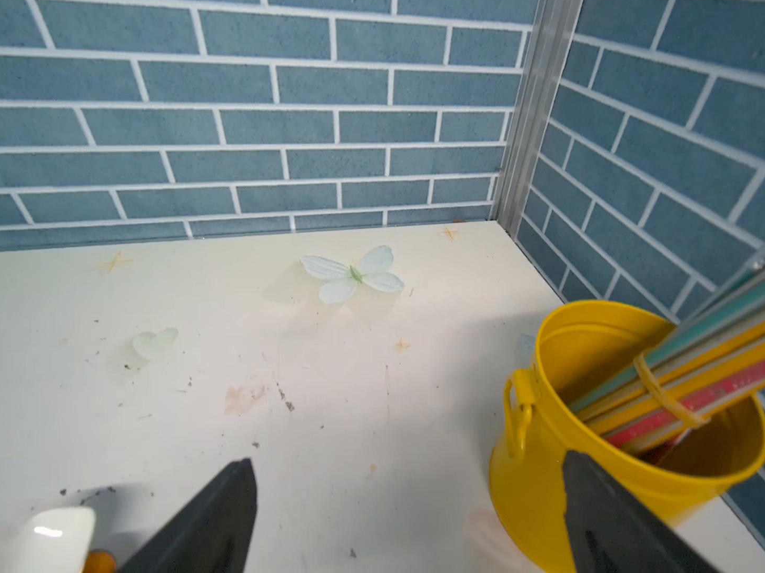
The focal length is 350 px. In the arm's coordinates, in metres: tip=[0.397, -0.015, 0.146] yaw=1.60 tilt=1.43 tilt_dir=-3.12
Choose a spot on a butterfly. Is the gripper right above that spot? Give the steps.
Butterfly: at (353, 273)
Where the gripper would land: below the image
Error right in the image: about -0.045 m
Error up in the image: about 0.271 m
Image right, in the arm's axes = (cos(yaw), sin(yaw)) = (cos(1.60), sin(1.60)) = (-0.029, 1.000)
Image up, in the arm's axes = (-sin(yaw), cos(yaw)) = (-1.000, -0.029)
Move = error right * image right + error up * image up = -0.045 * (-0.029, 1.000) + 0.271 * (-1.000, -0.029) = (-0.270, -0.053) m
New position = tip + move = (0.397, -0.015) + (-0.270, -0.053) = (0.127, -0.068) m
Length of the move = sqrt((-0.270)^2 + (-0.053)^2) = 0.275 m
Lined up (within 0.02 m)? 0.275 >= 0.02, so no
